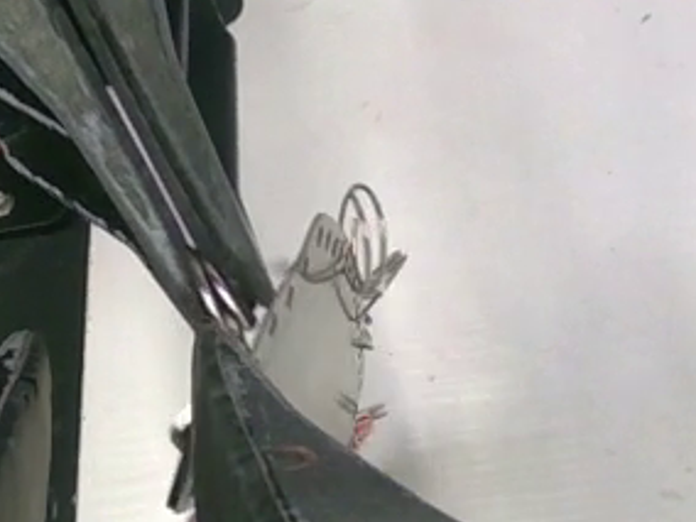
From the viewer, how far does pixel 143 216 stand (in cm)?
16.1

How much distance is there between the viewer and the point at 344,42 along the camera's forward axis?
1.788 ft

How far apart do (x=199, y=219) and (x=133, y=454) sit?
300 mm

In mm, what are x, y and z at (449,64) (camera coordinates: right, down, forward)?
(46, -95, 527)

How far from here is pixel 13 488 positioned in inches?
3.63

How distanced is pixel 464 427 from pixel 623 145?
14.7cm

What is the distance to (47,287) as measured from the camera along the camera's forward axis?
49.2cm

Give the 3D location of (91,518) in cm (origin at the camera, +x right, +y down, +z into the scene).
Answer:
(-10.7, 10.7, 43.1)

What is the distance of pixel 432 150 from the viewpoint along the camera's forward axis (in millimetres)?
502

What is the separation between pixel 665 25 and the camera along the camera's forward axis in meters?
0.519

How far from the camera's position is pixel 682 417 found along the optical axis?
0.422 metres

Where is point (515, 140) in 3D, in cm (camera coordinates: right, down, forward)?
(7.2, -5.4, 49.8)

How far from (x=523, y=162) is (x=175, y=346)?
6.85 inches

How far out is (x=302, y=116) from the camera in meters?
0.524

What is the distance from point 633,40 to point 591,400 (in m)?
0.181

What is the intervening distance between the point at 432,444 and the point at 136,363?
13.3 centimetres

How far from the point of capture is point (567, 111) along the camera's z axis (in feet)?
1.648
